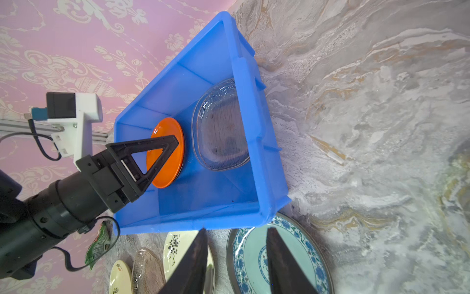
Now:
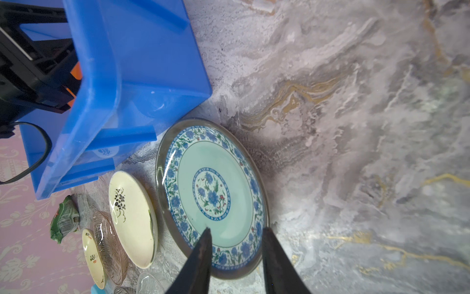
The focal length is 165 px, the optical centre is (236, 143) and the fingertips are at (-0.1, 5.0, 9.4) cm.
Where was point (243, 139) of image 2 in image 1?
[311, 233]
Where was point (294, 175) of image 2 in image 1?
[351, 272]
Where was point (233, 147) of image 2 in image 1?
[305, 239]
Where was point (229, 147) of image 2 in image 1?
[300, 238]
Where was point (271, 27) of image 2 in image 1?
[340, 172]
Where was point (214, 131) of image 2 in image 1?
[290, 224]
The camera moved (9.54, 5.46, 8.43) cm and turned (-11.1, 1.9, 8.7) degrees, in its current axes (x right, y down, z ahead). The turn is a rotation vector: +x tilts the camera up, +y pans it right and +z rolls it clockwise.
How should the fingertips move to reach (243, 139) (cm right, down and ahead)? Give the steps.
Match in image 1: (311, 233)
Lens distortion: small
With the camera's turn undone = (311, 233) rotated by (11.1, -1.9, -8.7) degrees = (309, 184)
Shift in x = 309 - 243 = 66 px
Pixels from centre = 309 - 236 = 73 px
Depth = (focal length · move right - pixels from centre · move ahead) / shift = (165 · 9.54 - 73 · 8.43) / 66 = (1574.1 - 615.39) / 66 = 958.71 / 66 = 14.5 cm
Right of the camera = (x - centre x) · depth / focal length = (243 - 236) · 14.5 / 165 = 0.6 cm
Down from the camera = (y - centre y) · depth / focal length = (139 - 143) · 14.5 / 165 = -0.4 cm
From the fingertips = (right, down, depth) - fingertips = (0.6, -0.4, 14.5) - (-0.1, 5.0, 9.4) = (0.7, -5.4, 5.1) cm
Between the fingers? no
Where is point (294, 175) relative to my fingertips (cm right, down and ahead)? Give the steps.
Match in image 1: (351, 272)
Lens distortion: small
With the camera's turn undone = (351, 272) rotated by (11.1, -1.9, -8.7) degrees = (345, 210)
Shift in x = 345 - 294 = 51 px
Pixels from centre = 345 - 236 = 109 px
Depth = (focal length · move right - pixels from centre · move ahead) / shift = (165 · 9.54 - 109 · 8.43) / 51 = (1574.1 - 918.87) / 51 = 655.23 / 51 = 12.8 cm
Right of the camera ≈ 4.5 cm
Down from the camera ≈ 2.3 cm
From the fingertips = (right, down, depth) - fingertips = (4.5, 2.3, 12.8) - (-0.1, 5.0, 9.4) = (4.6, -2.7, 3.4) cm
Between the fingers? no
